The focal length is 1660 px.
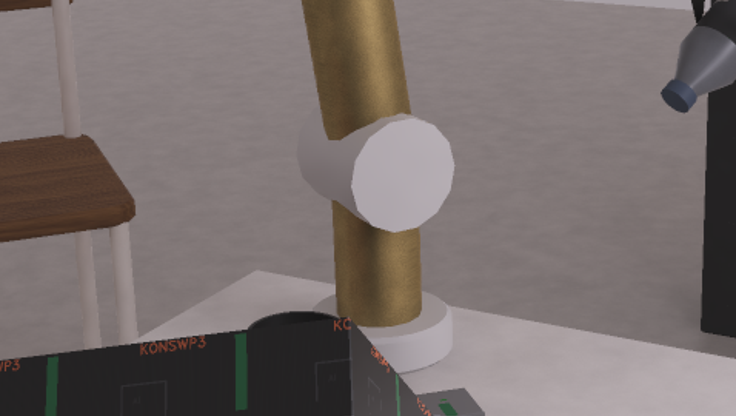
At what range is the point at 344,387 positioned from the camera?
2.730 ft

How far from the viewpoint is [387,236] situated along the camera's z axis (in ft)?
4.495

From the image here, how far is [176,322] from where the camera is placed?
151.2 centimetres

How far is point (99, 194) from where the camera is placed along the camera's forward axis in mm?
2399

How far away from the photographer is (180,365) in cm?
86.0
